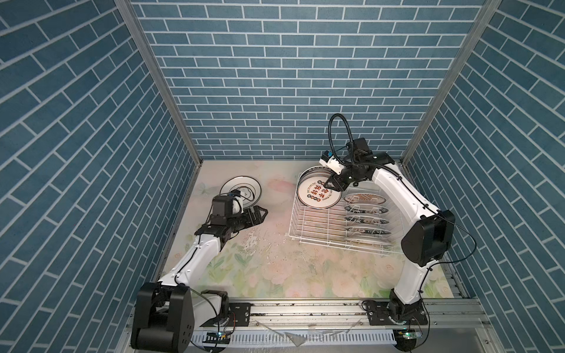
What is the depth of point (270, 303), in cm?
78.7
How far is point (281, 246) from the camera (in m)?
0.919
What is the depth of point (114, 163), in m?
0.682
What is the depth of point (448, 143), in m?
0.929
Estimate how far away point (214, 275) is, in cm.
83.7
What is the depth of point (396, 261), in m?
0.887
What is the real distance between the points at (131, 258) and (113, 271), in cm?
7.4
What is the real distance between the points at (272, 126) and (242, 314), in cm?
81.7
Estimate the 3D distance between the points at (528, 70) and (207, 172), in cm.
129.6
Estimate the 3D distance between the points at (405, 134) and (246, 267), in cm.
101.1
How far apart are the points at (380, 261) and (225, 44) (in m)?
1.041
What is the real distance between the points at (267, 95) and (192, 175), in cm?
62.9
